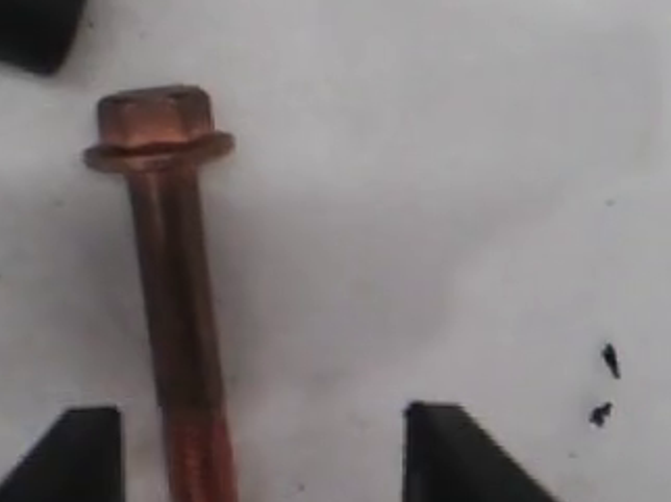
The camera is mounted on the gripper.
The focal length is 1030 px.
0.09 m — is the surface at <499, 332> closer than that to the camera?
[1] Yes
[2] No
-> 2
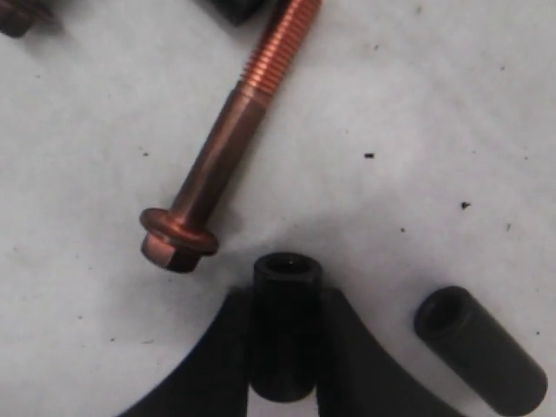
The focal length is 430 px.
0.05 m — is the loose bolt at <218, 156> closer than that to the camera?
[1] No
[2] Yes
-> 1
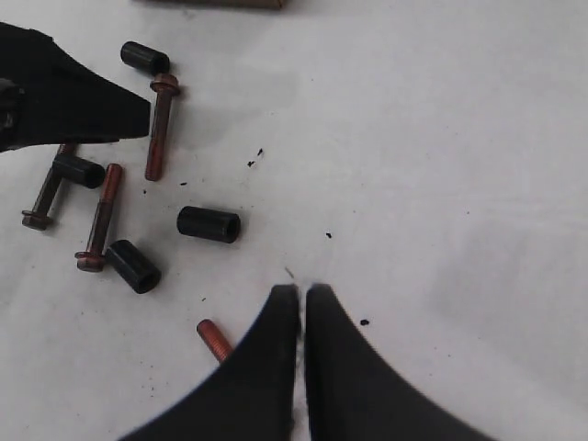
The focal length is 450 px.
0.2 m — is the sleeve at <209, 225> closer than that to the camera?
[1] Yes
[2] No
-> 2
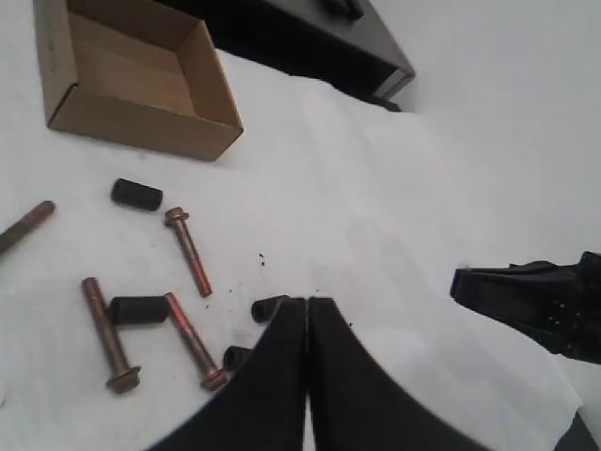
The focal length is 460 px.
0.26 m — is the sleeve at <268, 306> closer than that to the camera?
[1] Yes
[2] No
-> 2
